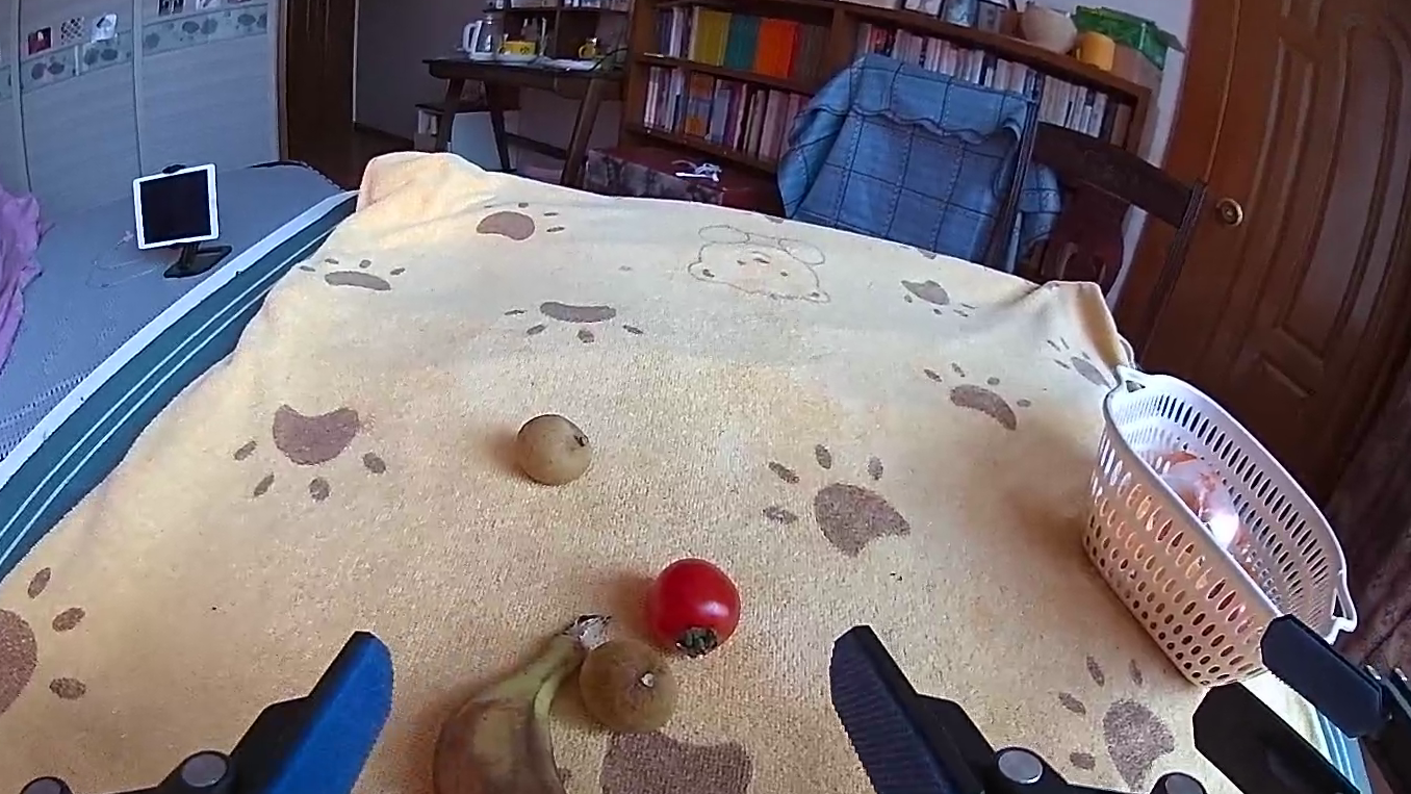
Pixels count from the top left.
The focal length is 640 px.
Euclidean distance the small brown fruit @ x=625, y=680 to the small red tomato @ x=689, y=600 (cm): 3.4
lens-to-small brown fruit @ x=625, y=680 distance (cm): 16.3
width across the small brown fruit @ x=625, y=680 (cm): 2.6
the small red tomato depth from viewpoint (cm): 18.6
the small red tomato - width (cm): 2.9
